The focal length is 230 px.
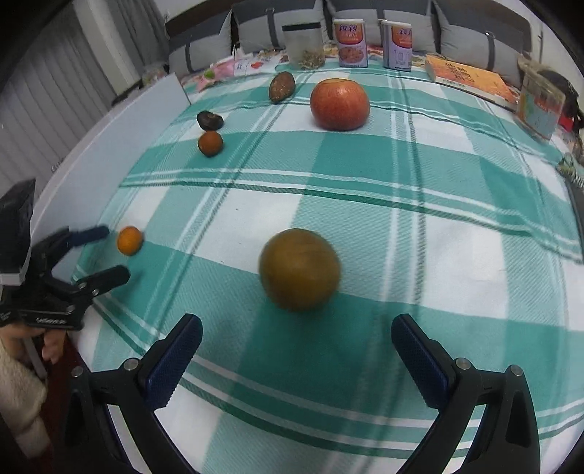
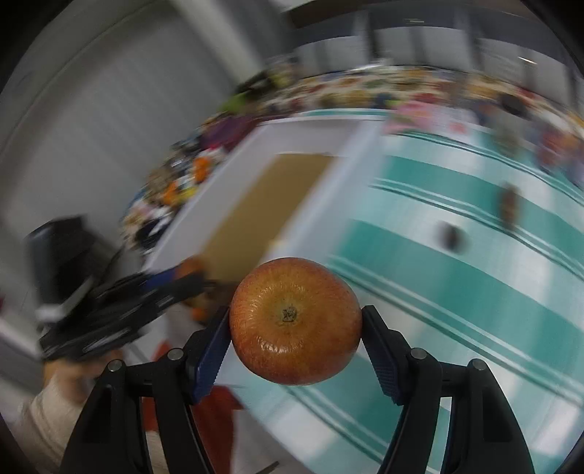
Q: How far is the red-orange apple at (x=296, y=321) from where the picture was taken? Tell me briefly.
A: About 3 inches from the camera.
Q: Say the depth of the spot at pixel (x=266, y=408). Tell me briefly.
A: Somewhere near 10 inches.
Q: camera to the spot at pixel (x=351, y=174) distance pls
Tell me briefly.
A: That's 12 inches.
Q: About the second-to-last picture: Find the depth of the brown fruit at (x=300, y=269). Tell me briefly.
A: Estimated at 4 inches.
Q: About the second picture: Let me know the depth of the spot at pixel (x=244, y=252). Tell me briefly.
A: About 17 inches.
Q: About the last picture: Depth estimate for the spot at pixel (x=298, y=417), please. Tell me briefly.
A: Estimated at 9 inches.
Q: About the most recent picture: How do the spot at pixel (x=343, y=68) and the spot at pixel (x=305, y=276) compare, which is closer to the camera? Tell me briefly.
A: The closer one is the spot at pixel (x=305, y=276).
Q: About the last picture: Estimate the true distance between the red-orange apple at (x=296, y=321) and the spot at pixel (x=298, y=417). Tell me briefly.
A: It comes to 10 inches.
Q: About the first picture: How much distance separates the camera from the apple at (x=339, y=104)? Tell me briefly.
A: That's 8 inches.
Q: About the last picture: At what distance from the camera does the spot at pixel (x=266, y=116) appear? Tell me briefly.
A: That's 42 inches.
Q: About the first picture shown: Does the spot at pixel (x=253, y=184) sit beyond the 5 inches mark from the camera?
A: Yes.
